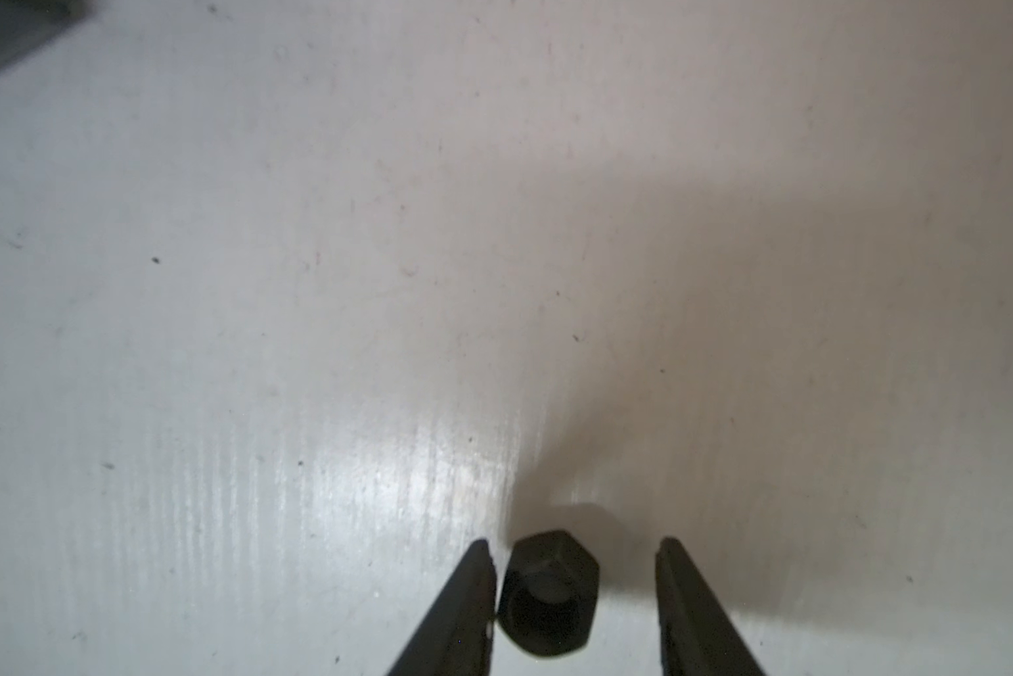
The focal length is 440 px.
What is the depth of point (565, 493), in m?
0.104
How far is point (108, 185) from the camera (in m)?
0.097
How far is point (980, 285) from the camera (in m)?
0.093
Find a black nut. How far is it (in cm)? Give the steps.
Pixel: (540, 590)
Edge pixels: (504, 582), (595, 603)
Apparent size = √((595 − 504)² + (603 − 582)²) = 93 px
Actual size ≈ 2.0 cm
Depth = focal length × actual size / apparent size = 440 × 2.0 / 93 = 9.5 cm
